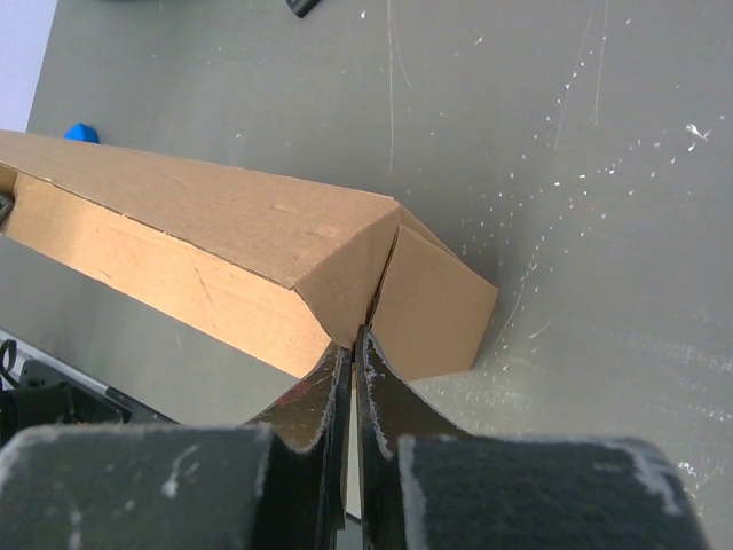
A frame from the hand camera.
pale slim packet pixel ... Can't see any pale slim packet
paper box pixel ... <229, 252>
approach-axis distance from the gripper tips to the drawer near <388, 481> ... Can't see any drawer
